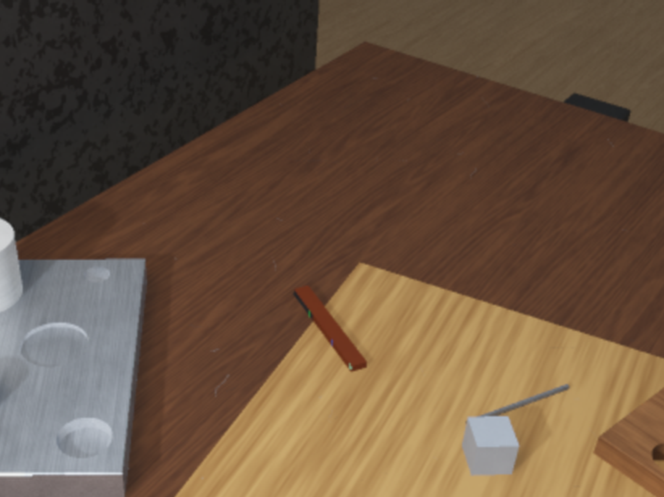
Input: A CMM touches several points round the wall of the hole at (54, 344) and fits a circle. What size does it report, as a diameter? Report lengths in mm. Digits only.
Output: 42
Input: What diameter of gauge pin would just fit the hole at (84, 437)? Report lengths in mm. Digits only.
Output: 31
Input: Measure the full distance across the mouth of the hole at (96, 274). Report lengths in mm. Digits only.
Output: 18
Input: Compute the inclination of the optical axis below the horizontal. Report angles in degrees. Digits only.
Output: 35
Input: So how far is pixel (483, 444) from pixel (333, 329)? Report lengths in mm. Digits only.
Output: 141
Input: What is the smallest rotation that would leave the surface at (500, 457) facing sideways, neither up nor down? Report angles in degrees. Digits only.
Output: 0
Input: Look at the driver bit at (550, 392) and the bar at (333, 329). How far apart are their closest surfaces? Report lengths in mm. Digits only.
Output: 73
